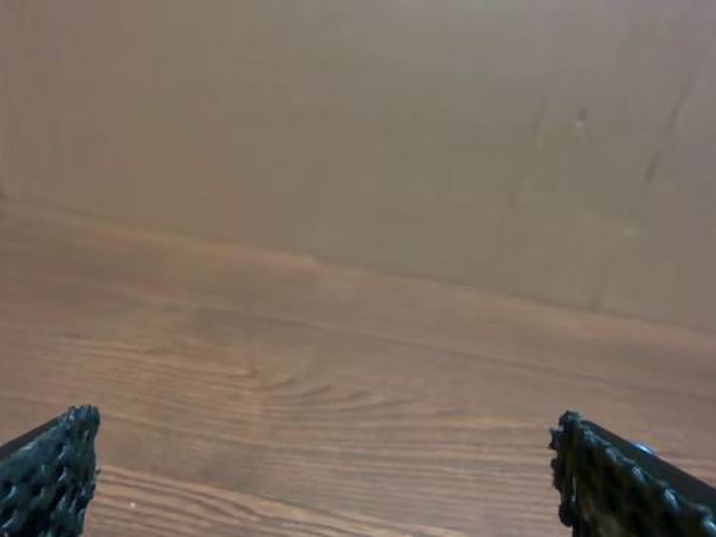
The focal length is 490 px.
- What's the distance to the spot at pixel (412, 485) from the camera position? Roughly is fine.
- around 33 cm
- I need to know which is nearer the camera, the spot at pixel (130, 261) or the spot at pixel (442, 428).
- the spot at pixel (442, 428)
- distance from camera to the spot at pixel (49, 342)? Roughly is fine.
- around 39 cm
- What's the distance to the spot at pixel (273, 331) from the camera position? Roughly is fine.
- around 46 cm
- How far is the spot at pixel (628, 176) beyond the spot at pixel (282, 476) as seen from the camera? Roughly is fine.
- around 27 cm
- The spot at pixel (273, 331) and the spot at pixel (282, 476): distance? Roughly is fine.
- around 17 cm
